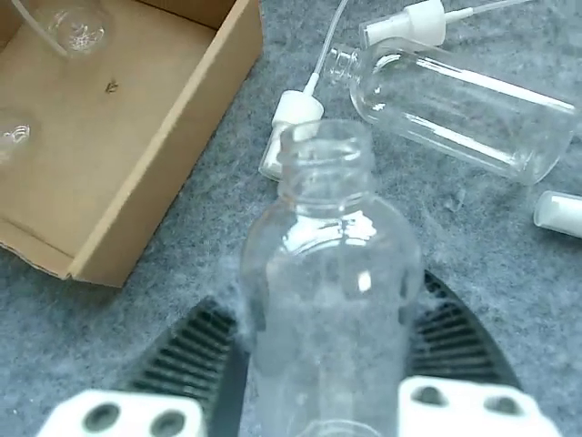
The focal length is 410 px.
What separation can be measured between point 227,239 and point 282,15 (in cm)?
13.7

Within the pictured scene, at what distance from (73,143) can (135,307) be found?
0.101 m

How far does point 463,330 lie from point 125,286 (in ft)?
0.538

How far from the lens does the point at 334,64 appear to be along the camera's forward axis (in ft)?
0.756

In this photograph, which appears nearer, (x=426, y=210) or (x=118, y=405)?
(x=118, y=405)

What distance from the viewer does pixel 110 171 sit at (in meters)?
0.222

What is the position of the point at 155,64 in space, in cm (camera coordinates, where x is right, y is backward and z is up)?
(-7.8, -23.9, 8.9)

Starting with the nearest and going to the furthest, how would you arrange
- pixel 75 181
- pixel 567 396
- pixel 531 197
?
1. pixel 567 396
2. pixel 531 197
3. pixel 75 181

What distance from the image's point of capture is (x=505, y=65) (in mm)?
219

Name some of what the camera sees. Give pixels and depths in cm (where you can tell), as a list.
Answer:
- clear uncapped plastic bottle (332, 274)
- shallow brown cardboard box (183, 174): 20.7 cm

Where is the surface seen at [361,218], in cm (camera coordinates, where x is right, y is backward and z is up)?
(1.7, -9.9, 0.0)

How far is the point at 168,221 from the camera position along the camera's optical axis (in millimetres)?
211

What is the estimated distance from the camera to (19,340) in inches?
7.95

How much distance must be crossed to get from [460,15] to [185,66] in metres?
0.155

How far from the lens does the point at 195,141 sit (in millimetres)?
205

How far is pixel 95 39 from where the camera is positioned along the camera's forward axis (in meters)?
0.248

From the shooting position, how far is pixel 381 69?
224mm

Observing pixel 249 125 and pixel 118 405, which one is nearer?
pixel 118 405
